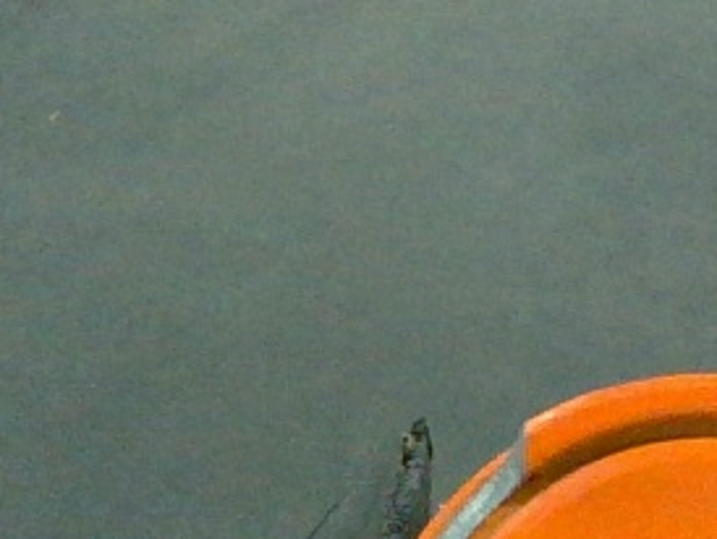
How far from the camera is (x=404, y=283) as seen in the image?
49.0 cm

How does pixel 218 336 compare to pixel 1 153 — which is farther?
pixel 1 153

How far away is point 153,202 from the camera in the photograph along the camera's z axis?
0.56m

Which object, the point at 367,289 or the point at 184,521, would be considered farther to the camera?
the point at 367,289

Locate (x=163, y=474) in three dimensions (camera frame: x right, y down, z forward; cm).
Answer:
(-6.9, 7.5, 40.3)

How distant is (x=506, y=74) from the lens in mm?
675

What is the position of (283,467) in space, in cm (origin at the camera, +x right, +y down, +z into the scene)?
(-2.6, 7.3, 40.0)

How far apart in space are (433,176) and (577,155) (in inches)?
3.32

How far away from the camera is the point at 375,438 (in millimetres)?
409

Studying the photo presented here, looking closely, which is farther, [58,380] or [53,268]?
[53,268]

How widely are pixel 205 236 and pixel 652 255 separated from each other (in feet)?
0.72

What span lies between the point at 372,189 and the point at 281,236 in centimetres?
6.1

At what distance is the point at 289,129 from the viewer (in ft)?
2.04

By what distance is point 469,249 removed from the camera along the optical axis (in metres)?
0.51

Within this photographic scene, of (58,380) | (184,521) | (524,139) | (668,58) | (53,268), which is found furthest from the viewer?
(668,58)

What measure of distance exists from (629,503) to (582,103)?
0.59 metres

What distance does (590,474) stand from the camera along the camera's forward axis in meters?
0.07

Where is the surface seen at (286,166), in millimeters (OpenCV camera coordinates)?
(-38, -57, 586)

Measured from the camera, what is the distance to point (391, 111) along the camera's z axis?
0.64m

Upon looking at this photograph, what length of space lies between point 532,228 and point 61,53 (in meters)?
0.36

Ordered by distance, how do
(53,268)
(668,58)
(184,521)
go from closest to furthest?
1. (184,521)
2. (53,268)
3. (668,58)

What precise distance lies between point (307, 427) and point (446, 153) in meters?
0.23

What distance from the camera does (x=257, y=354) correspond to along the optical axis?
0.46 metres
